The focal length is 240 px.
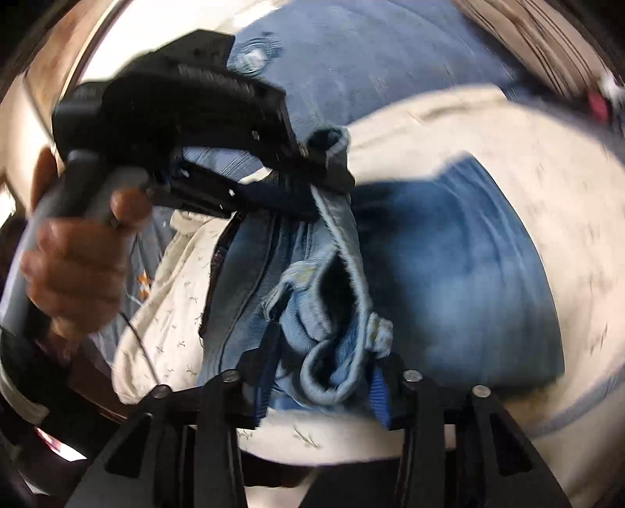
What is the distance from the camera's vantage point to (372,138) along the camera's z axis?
0.362 m

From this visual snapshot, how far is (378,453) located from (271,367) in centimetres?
8.9

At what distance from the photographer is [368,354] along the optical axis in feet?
0.334

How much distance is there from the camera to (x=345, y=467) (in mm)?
110

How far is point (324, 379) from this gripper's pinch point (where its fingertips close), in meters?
0.027

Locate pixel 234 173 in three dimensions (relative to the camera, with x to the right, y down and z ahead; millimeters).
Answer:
(-211, -242, 569)

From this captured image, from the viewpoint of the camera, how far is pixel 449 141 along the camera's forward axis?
23.9cm

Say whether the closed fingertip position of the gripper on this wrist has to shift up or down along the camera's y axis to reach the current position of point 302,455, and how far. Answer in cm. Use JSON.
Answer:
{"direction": "down", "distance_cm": 9.3}

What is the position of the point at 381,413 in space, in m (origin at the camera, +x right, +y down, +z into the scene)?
(0.023, 0.053, 0.073)

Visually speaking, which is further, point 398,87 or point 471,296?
point 398,87

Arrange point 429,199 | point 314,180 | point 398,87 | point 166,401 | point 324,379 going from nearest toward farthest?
1. point 166,401
2. point 324,379
3. point 314,180
4. point 429,199
5. point 398,87

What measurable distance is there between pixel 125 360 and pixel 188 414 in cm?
42.6

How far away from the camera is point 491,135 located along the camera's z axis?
20.2 centimetres

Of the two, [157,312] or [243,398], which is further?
[157,312]

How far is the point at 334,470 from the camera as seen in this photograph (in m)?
0.111

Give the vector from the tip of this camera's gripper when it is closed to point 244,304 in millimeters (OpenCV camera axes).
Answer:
(-47, -12, 19)

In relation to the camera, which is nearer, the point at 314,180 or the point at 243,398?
the point at 243,398

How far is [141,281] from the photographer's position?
0.473 m

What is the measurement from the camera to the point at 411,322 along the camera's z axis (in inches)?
5.60

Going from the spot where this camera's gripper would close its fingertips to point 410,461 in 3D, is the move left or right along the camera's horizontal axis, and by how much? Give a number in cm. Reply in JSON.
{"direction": "right", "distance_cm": 2.4}

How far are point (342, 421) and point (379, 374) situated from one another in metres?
0.074

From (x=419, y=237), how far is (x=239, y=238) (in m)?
0.136

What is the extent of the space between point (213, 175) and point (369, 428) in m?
0.211

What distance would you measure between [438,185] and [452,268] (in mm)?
79

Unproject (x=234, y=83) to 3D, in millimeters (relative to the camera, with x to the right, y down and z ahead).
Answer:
(-36, -82, 80)

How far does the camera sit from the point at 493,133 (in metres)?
0.204

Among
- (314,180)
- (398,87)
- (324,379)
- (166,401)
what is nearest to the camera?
(166,401)
